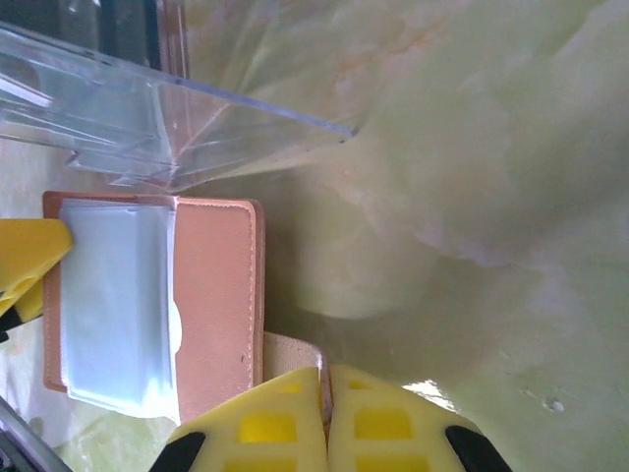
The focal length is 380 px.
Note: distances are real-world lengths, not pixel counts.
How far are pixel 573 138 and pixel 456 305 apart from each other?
4.5cm

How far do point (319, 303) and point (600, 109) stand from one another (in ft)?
0.284

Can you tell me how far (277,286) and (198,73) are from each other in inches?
3.75

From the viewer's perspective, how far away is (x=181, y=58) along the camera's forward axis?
0.537ft

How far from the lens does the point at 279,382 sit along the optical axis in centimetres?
8.2

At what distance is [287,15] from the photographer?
0.126 metres

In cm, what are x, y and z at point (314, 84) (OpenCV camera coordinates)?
(-0.1, -4.8, 12.0)

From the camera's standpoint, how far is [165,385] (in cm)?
16.7

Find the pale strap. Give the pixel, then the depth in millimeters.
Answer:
[295, 356], 121 millimeters

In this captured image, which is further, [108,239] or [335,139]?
[108,239]

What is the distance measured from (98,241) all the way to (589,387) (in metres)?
0.189

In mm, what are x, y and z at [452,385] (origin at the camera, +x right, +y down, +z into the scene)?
(34, 38, 96)

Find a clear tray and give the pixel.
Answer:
(147,108)

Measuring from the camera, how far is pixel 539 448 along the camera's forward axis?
0.277 feet

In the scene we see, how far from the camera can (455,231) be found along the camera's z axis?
94 millimetres

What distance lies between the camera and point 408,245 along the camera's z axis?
10.2 centimetres

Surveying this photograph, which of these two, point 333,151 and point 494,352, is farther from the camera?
point 333,151

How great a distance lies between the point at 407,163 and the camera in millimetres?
102

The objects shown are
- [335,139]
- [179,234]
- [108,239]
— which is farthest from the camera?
[108,239]
